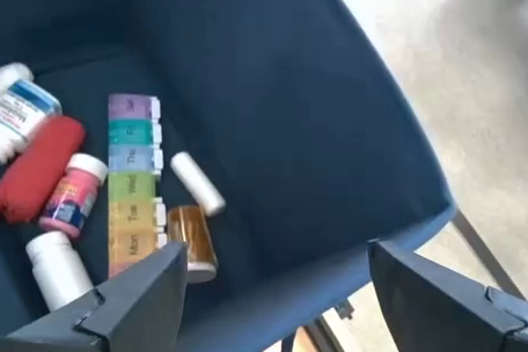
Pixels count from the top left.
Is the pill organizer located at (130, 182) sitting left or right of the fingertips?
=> left
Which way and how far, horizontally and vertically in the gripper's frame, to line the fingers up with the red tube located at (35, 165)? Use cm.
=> 22.1 to the left / 4.2 down
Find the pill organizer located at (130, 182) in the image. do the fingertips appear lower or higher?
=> lower
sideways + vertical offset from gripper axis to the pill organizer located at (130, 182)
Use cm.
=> 13.7 to the left / 6.6 down
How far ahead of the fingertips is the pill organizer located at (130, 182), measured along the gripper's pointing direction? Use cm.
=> 27.1
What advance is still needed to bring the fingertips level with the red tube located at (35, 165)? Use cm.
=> 25.2
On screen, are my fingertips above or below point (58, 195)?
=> below
